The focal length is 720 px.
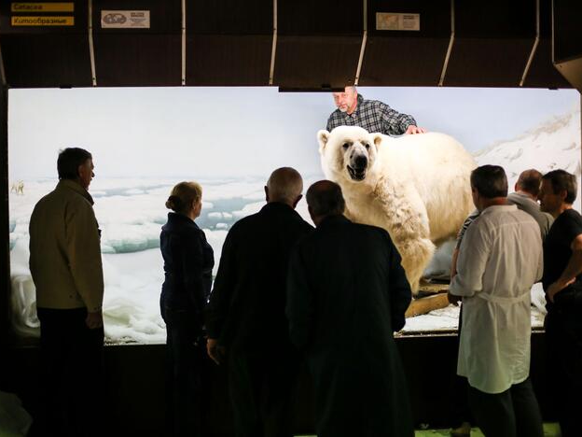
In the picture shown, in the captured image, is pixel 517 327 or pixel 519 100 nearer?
pixel 517 327

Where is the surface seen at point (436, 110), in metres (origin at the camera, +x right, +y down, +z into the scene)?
(1.02, -0.75, 5.03)

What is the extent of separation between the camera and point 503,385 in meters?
3.92

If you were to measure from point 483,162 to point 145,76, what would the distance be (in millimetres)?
2406

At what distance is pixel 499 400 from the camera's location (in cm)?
391

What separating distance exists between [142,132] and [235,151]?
0.63 metres

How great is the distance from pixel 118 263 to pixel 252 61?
1592 millimetres

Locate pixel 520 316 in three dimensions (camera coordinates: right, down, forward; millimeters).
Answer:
(1260, 534, 3968)

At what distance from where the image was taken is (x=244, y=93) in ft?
16.0

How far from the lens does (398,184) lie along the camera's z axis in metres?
5.04

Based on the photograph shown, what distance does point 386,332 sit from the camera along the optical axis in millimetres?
3176

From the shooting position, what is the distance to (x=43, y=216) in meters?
4.13

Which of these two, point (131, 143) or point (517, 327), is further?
point (131, 143)

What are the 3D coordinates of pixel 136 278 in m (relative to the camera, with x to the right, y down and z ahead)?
(-1.02, 0.40, 4.78)

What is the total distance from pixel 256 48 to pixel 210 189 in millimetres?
976

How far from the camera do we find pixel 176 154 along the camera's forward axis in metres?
4.82

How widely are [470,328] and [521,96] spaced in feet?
6.37

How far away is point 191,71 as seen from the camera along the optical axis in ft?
15.3

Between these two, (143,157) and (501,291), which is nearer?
(501,291)

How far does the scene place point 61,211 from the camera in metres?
4.10

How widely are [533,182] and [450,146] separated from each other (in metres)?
0.62
